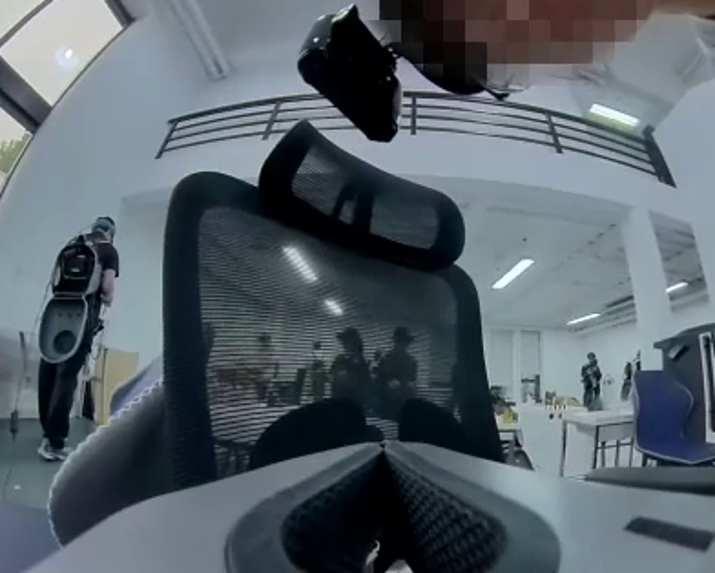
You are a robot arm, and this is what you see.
Question: Are the camera and the curved headrest at (358, 201) separated by more than 20 cm?
Answer: yes

Question: Are the camera and the spot at (427, 84) separated by more than 170 cm?
Answer: yes

Question: Are the camera and the spot at (398, 247) separated by more than 20 cm?
Answer: yes

Question: Are the camera and the spot at (429, 130) separated by more than 160 cm?
Answer: yes

Question: Are the camera and the spot at (511, 125) separated by more than 120 cm?
Answer: yes

Question: Are the camera and the spot at (197, 161) separated by more than 600 cm?
Answer: no

